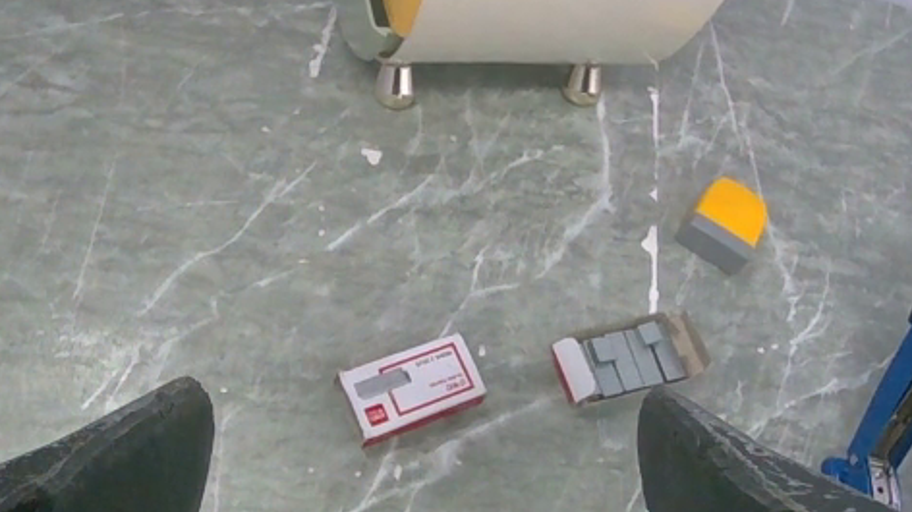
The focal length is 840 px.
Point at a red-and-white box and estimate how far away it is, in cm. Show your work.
Position in the image: (414, 389)
Edge pixels: (352, 409), (474, 361)
Size in the image = √((474 - 352)² + (409 - 361)²) = 131 px
Physical size ≈ 6.8 cm
Distance from the camera = focal length × physical size / size in the image = 840 × 6.8 / 131 = 43.6 cm
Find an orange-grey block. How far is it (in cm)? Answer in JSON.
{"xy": [723, 223], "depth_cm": 50.8}
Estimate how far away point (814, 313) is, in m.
0.521
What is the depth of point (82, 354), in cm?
40.8
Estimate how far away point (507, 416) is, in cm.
44.5
